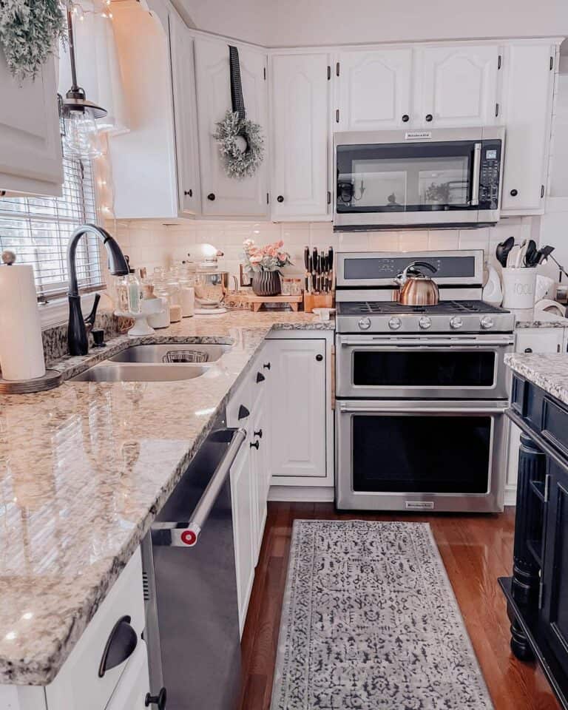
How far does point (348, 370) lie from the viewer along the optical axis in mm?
2643

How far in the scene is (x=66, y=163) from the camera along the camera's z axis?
2127 millimetres

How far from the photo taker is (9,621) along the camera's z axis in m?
0.54

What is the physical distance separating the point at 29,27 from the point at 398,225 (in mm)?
2028

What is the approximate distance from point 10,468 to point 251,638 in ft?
4.15

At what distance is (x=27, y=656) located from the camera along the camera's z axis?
49 cm

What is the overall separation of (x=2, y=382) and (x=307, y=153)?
2048mm

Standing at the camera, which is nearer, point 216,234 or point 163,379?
point 163,379

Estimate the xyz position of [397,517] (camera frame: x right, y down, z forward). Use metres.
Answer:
(0.56, 0.80, 2.71)

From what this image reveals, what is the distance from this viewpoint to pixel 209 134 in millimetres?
2738

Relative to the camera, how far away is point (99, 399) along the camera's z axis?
1.38m

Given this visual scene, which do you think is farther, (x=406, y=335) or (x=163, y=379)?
(x=406, y=335)

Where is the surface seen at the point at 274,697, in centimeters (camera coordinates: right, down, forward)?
(-3, 101, 163)

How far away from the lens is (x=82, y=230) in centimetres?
169

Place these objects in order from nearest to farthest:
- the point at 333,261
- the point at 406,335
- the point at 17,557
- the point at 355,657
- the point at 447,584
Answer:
the point at 17,557 < the point at 355,657 < the point at 447,584 < the point at 406,335 < the point at 333,261

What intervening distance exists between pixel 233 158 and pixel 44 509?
2.30 m

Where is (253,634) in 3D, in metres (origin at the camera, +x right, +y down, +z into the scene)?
(-0.11, 0.96, 1.90)

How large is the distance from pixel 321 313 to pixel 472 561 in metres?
1.33

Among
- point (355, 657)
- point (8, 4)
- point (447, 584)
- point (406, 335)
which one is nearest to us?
point (8, 4)

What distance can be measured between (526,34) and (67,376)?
2.69m

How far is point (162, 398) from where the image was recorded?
136cm

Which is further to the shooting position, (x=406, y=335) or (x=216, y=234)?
(x=216, y=234)

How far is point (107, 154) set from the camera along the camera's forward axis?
7.97 feet
